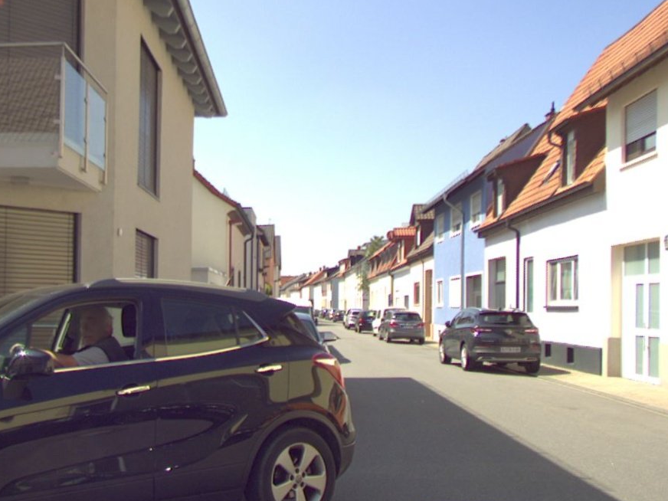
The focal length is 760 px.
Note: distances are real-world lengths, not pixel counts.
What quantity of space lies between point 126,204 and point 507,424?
5.89 metres

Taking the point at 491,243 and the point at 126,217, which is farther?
the point at 491,243

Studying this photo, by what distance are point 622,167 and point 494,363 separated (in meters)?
5.18

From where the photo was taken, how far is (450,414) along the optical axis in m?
11.5

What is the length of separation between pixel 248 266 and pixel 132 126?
94.5 feet

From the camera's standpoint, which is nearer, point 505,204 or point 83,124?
point 83,124

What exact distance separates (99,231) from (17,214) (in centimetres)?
107

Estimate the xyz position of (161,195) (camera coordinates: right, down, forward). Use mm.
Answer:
(-2989, -930, 12974)

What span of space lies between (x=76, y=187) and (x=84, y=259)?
2.89ft

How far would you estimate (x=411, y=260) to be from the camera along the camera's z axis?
1879 inches

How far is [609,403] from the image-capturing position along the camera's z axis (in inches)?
568

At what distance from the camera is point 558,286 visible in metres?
23.3

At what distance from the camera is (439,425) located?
34.1 feet

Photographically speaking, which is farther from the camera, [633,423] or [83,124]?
[633,423]

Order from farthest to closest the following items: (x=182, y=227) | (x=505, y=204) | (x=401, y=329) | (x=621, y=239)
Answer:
(x=401, y=329), (x=505, y=204), (x=621, y=239), (x=182, y=227)

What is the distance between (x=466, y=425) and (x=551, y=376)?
10.2m

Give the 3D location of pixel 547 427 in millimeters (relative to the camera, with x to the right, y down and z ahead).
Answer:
(2760, 2295, 10751)

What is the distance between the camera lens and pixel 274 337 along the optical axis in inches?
200

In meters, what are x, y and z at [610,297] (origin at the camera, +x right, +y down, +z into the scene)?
(6.20, 1.09, 19.08)

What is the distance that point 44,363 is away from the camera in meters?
3.84

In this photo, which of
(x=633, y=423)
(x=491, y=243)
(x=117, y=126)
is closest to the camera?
(x=117, y=126)

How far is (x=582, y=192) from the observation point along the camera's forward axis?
20.2m

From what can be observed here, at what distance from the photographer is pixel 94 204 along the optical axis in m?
9.22
